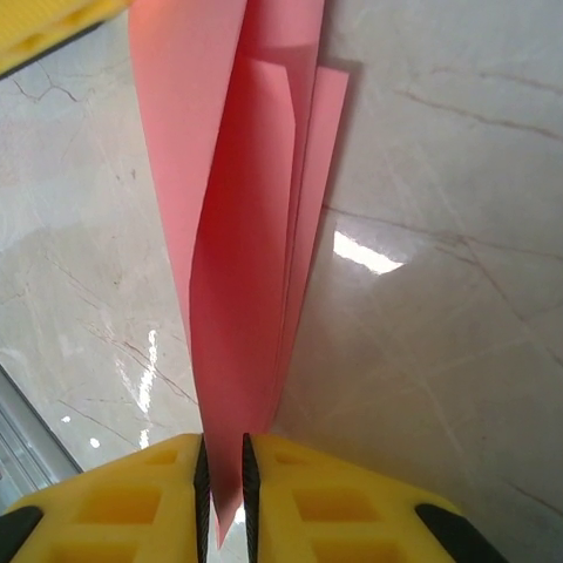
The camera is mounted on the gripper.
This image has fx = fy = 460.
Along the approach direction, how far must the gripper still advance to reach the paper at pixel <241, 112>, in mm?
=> 11
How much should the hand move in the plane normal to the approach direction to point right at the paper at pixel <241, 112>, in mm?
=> right: 2, up: 64
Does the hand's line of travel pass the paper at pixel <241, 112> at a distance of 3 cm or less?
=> no
